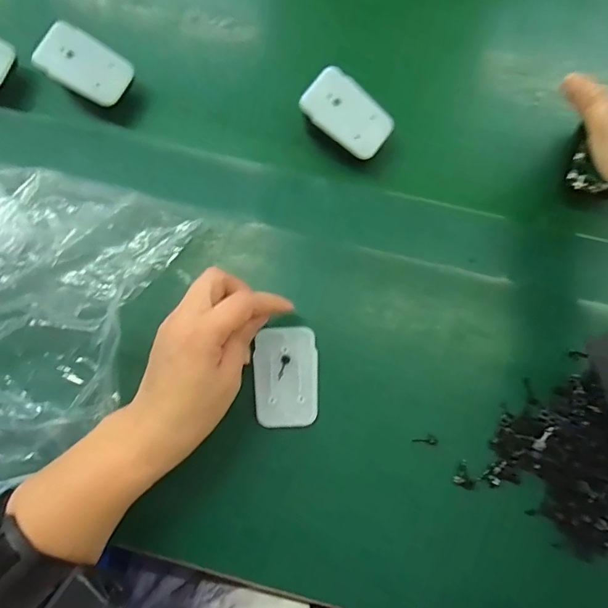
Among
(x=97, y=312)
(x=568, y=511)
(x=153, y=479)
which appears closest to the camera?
(x=153, y=479)

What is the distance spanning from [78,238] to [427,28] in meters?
0.587

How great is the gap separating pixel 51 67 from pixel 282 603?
0.432m

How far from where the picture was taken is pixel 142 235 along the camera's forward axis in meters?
0.343

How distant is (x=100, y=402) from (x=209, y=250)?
0.133 meters

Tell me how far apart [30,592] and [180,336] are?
0.524ft

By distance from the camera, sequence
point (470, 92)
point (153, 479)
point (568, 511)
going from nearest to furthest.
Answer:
point (153, 479), point (568, 511), point (470, 92)

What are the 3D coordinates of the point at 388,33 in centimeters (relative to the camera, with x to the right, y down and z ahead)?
(12.3, -39.5, 64.5)

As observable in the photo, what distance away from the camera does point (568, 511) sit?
29.2cm

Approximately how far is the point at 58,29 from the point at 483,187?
2.141ft

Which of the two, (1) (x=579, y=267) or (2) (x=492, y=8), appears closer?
(1) (x=579, y=267)

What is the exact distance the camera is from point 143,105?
386mm

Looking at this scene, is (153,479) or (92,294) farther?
(92,294)

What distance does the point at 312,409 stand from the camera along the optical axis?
316mm

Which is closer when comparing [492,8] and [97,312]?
[97,312]

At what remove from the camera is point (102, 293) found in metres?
0.337

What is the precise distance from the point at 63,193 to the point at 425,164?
0.598 meters

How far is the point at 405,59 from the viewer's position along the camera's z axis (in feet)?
2.192

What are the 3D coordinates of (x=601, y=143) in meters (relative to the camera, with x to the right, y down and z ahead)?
(0.192, -0.103, 0.285)

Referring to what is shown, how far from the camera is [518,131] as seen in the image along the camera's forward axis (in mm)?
706

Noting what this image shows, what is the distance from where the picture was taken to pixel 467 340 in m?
0.334

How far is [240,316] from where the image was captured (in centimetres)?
27.4

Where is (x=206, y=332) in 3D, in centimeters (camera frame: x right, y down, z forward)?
(-5.8, 1.7, 26.2)
